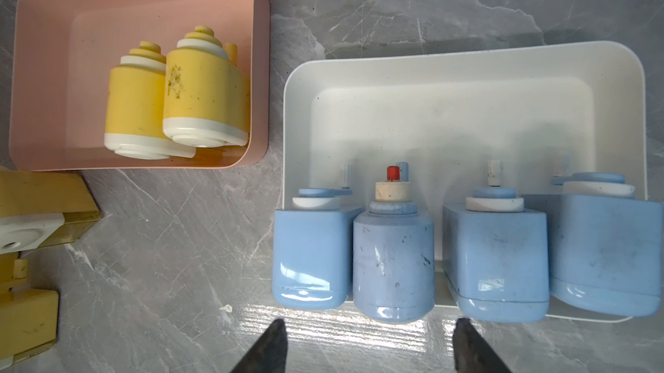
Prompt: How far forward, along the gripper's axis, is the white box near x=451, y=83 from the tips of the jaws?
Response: 0.196 m

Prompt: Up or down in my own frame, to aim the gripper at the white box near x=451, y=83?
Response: up

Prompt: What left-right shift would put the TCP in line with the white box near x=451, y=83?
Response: right: 0.072 m

